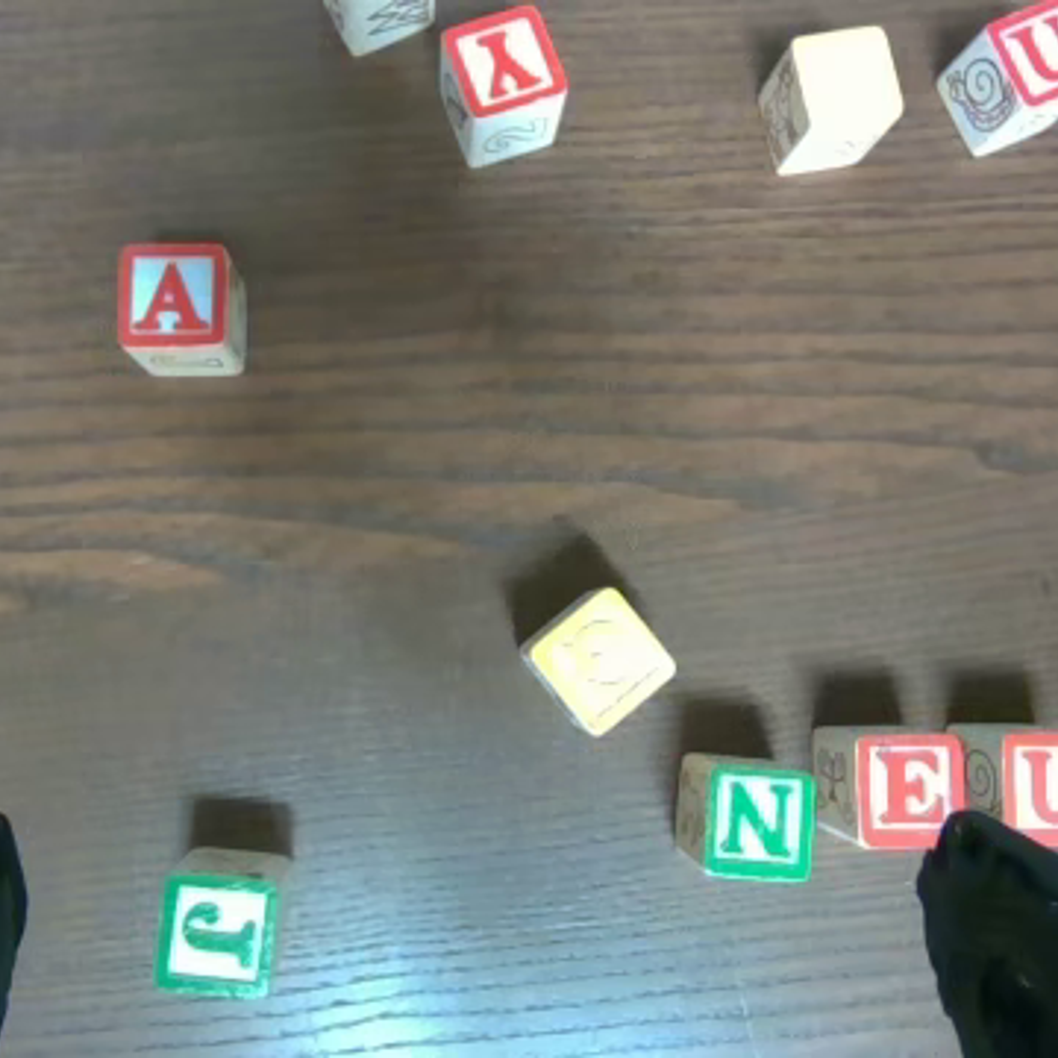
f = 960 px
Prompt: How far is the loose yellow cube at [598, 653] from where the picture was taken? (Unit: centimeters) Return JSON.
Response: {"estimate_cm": 26.1}

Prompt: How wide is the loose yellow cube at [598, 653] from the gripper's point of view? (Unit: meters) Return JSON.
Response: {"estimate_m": 0.032}

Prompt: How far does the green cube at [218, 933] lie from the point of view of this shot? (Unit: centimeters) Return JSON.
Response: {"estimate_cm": 24.8}

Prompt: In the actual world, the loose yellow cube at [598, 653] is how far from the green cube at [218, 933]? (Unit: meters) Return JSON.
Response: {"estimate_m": 0.124}

